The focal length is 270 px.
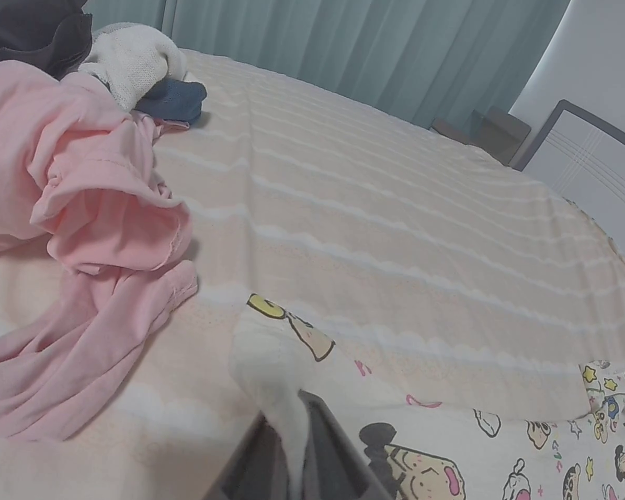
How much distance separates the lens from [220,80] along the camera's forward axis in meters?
0.556

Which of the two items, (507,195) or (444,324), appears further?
(507,195)

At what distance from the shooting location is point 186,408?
0.107 m

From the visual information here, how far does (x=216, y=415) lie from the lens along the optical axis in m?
0.110

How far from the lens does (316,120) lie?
534mm

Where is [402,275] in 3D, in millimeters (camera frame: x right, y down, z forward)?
(83, 23, 243)

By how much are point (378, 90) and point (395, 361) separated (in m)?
1.328

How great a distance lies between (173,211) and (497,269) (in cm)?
39.0

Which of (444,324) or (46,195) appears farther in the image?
(444,324)

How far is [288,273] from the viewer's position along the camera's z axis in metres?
0.195

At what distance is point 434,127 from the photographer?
135.0 cm

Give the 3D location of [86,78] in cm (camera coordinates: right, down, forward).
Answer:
(-17.4, -13.7, 14.8)

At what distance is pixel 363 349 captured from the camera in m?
0.170

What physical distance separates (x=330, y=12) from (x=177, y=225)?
4.161ft

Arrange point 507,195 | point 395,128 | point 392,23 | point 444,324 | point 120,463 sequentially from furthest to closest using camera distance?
point 392,23 > point 395,128 > point 507,195 > point 444,324 > point 120,463

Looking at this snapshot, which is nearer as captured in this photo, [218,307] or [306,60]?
[218,307]

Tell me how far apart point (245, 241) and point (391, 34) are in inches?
51.09

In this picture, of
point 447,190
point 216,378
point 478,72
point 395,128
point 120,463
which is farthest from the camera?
point 478,72

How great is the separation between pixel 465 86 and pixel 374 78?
20.85 inches

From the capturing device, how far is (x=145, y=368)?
112 mm

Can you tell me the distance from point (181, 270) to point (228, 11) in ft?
4.233

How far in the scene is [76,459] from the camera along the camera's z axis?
0.070 m

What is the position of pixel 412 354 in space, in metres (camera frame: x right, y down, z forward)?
(0.072, 0.074, 0.180)
